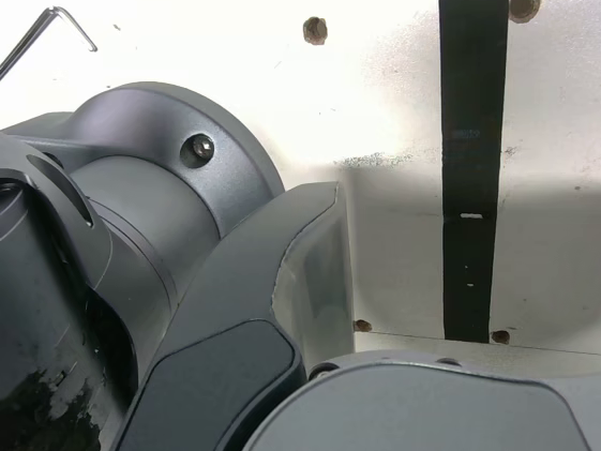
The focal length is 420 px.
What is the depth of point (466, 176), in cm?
15.3
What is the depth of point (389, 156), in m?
0.156
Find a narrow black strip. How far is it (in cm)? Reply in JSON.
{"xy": [470, 160], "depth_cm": 15.0}
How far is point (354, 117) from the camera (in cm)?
15.2
